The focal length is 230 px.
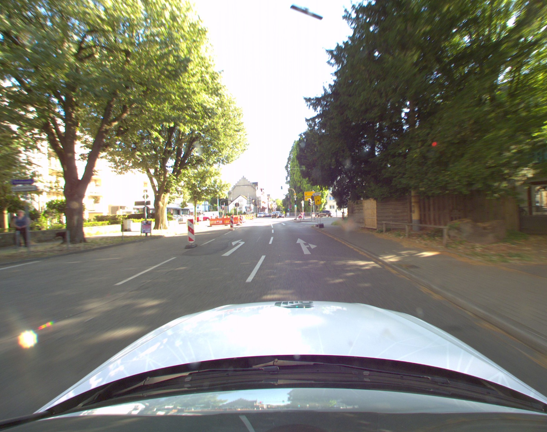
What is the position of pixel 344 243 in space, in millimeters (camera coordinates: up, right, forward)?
(-1161, 3012, 9739)

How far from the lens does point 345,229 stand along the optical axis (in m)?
14.4

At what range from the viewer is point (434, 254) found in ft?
20.4

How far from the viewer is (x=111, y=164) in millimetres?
25555

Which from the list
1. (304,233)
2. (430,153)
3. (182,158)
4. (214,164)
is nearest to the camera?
(430,153)

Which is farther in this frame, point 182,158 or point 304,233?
point 182,158

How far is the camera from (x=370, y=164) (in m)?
13.3

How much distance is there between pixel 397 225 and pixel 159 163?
19.9 meters

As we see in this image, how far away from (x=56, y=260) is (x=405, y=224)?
14443mm

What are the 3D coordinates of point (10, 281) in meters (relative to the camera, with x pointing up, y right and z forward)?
(-1.49, -6.02, 5.92)

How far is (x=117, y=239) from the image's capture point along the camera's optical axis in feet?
48.4

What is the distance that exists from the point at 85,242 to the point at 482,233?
58.0 ft

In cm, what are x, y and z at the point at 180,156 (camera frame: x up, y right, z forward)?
(531, -827, 2174)

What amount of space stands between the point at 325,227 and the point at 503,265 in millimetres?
12343

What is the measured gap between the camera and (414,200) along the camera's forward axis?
10377 mm

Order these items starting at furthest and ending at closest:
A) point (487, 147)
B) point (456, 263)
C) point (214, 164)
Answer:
point (214, 164), point (487, 147), point (456, 263)

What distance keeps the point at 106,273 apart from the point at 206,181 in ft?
85.6

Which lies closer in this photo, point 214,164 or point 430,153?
point 430,153

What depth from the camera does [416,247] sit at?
289 inches

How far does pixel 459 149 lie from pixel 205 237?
12.7 metres

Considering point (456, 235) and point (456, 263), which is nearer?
point (456, 263)

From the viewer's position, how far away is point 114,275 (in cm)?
606

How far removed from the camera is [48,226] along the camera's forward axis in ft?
59.8
